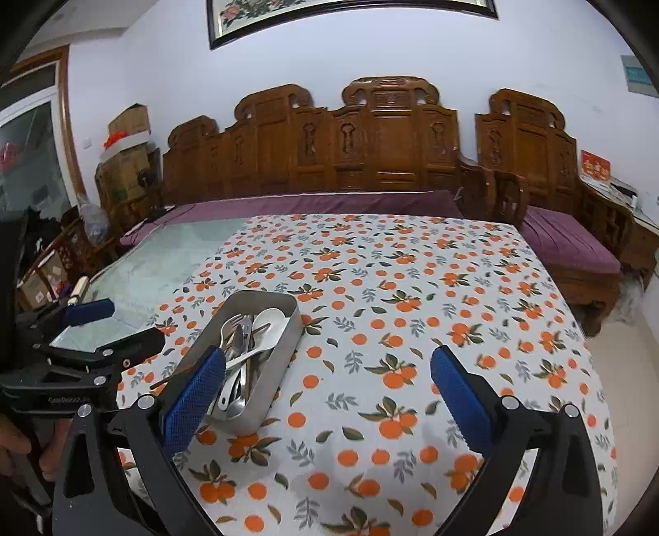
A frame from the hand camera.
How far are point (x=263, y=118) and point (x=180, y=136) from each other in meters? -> 0.770
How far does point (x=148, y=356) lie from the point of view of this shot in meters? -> 0.124
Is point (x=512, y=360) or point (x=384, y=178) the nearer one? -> point (x=512, y=360)
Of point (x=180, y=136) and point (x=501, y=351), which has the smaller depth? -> point (x=501, y=351)
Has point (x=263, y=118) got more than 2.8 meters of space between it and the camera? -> no
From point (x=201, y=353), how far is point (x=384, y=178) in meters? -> 1.211
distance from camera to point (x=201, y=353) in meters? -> 0.315
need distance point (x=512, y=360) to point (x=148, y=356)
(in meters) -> 0.411
